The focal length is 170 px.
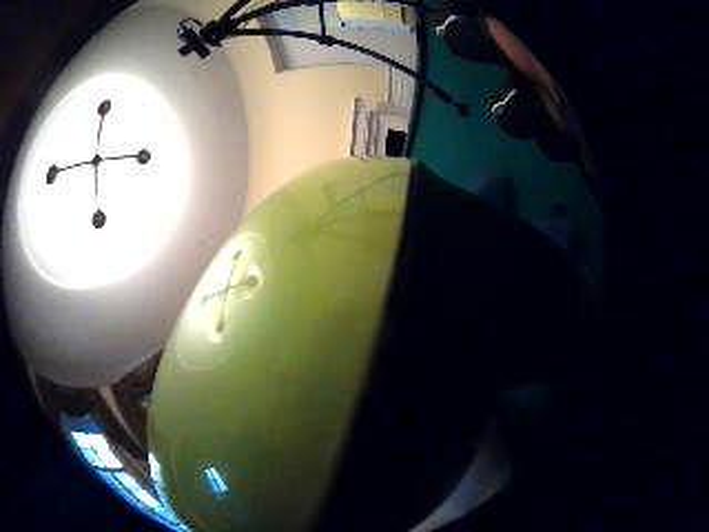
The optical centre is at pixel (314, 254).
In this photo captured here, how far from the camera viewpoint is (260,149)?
129.01 inches
